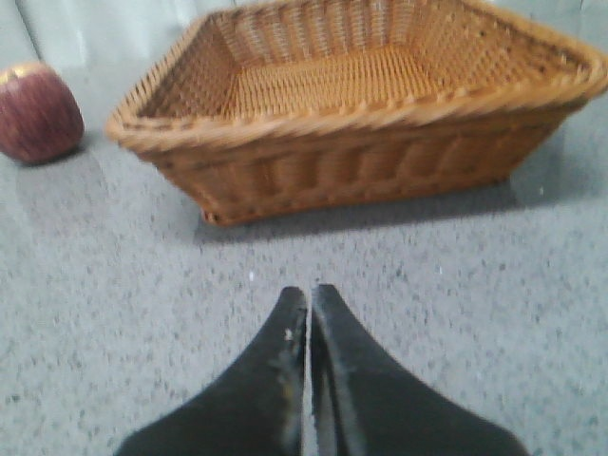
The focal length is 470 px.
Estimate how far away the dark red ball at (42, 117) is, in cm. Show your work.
Real size ≈ 7.5 cm
Edge pixels: (42, 63), (42, 162)
Size in the image = 162 - 63 = 99 px
Distance from the camera = focal length · real size / size in the image = 470 · 7.5 / 99 = 35.6 cm
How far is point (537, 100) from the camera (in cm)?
19.9
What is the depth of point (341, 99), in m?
0.38
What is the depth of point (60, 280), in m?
0.24
